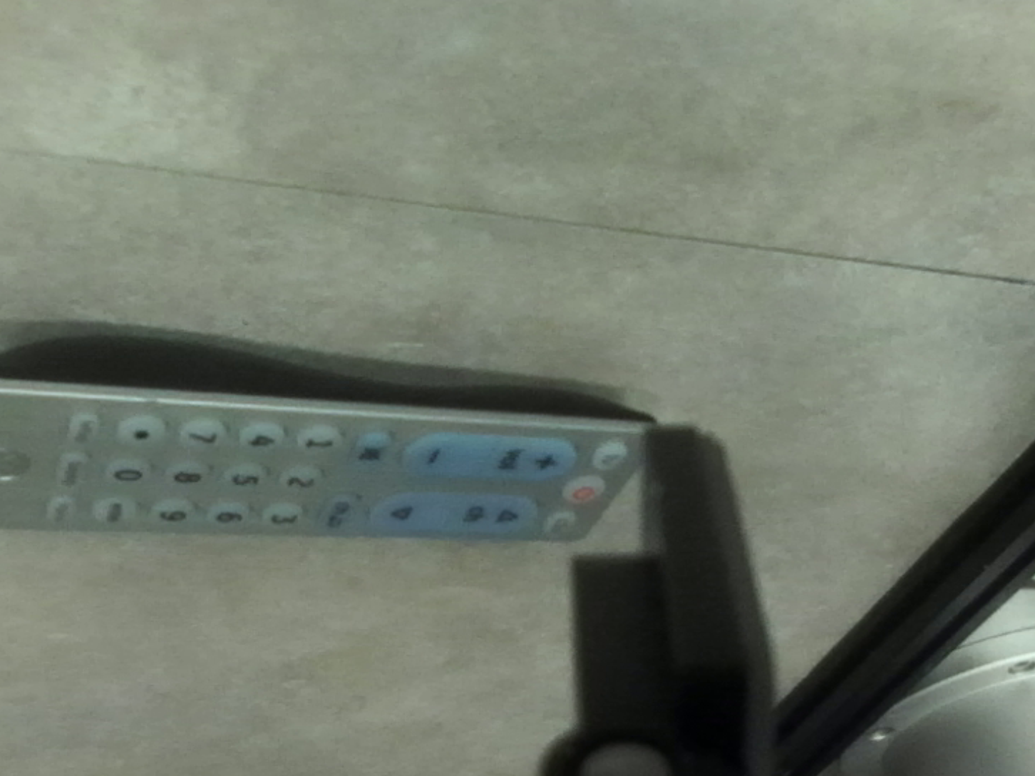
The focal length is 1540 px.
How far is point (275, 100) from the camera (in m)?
0.274
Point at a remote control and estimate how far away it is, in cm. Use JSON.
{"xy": [120, 432], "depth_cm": 30.3}
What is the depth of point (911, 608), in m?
0.469
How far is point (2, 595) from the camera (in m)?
0.395
